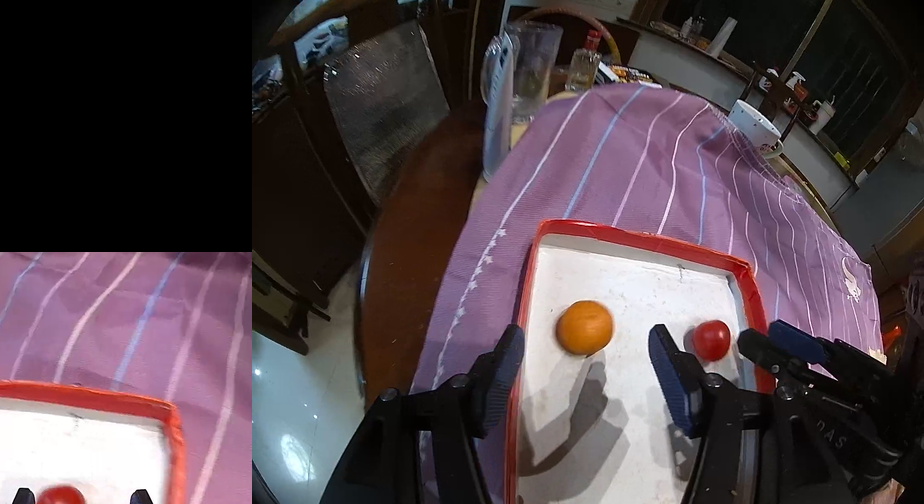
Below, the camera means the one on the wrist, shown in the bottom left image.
Quick one: the purple striped cloth at pixel 242,339 nearer the lens than the point at 232,462? No
What distance separates the purple striped cloth at pixel 242,339 from the point at 33,413 (cm)? Estimated: 19.0 cm.
Can you tell me which is farther away, the point at 86,490 or the point at 25,341? The point at 25,341, I'd say.
